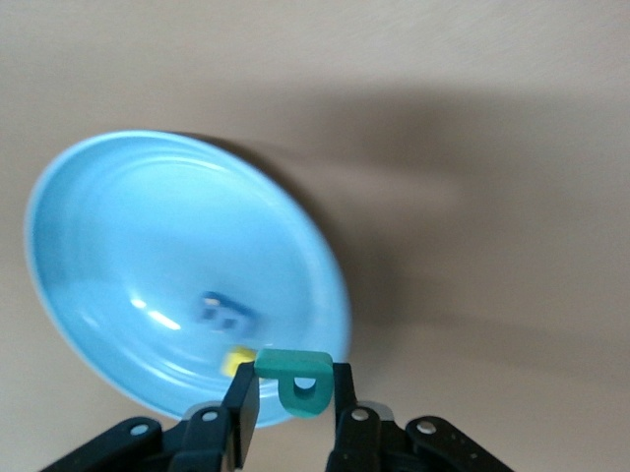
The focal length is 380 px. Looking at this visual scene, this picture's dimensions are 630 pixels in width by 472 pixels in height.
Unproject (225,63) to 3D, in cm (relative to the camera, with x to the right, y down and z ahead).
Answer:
(-4.5, -8.6, 18.3)

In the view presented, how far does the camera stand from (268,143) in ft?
0.639

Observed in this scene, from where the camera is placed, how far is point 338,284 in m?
0.192

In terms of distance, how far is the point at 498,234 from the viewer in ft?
0.617

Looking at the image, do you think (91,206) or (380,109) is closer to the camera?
(380,109)

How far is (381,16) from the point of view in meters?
0.161

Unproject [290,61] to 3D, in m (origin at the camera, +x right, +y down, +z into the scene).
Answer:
(-0.013, -0.083, 0.176)

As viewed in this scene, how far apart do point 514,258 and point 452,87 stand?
9.0 centimetres

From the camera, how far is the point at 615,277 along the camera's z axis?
0.604ft

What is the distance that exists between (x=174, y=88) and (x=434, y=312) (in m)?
0.184

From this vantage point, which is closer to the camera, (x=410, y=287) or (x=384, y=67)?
(x=384, y=67)

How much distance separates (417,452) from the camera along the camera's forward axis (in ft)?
0.340

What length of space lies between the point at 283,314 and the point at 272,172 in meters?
0.085

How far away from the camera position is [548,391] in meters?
0.219

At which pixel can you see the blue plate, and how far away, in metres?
[99,197], 0.220 metres

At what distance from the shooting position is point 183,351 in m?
0.263

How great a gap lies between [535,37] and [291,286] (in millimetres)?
164

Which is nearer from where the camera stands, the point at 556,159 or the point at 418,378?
the point at 556,159
